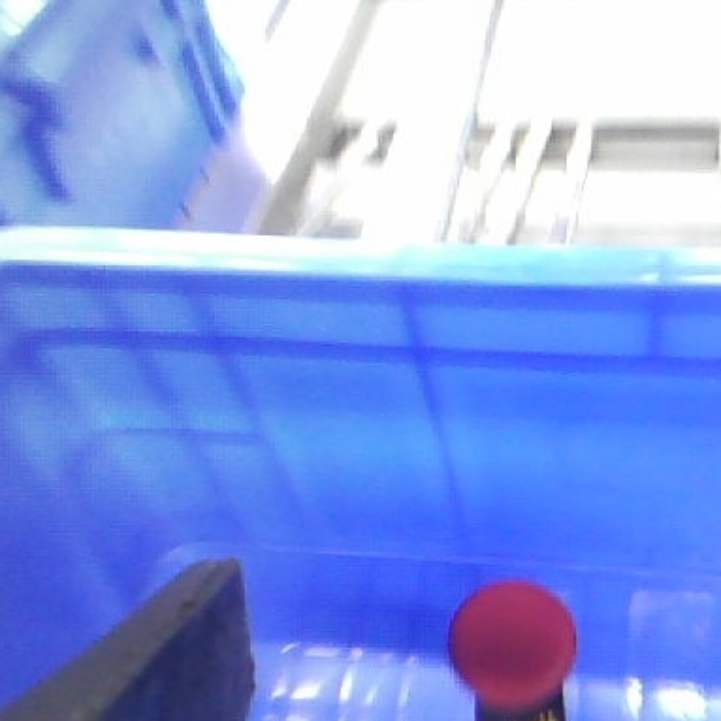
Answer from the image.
<question>To turn away from the red button at (511,631), should the wrist camera pan right or left?</question>
<answer>Left.</answer>
<question>Which half of the picture (right or left) would you mask so that the blue crate at (72,102) disappears?</question>
<answer>Left.</answer>
